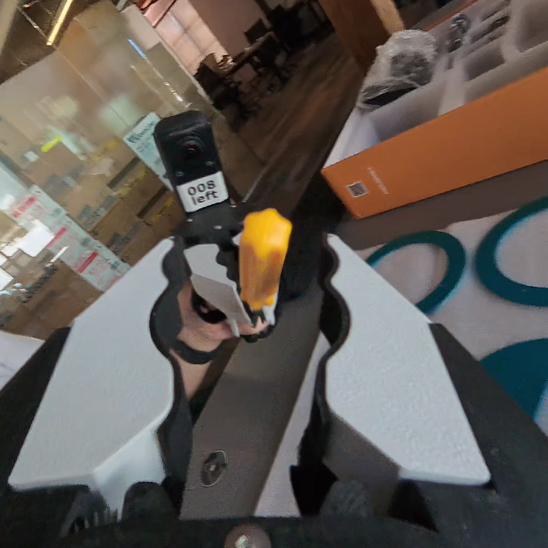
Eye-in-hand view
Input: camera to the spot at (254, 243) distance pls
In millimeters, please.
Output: The distance between the lens and the spot at (254, 243) is 147 mm.
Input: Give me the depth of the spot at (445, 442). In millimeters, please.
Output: Looking through the camera, the spot at (445, 442) is about 69 mm away.
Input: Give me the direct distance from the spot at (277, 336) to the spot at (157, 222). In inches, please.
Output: The actual distance between the spot at (277, 336) and the spot at (157, 222) is close to 101.7 in.
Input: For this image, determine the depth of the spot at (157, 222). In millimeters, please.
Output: The z-distance from the camera to the spot at (157, 222) is 2849 mm.
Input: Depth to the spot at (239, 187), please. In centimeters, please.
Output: The range from the camera to the spot at (239, 187) is 350.9 cm.
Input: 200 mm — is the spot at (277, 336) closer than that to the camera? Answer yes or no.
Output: No.
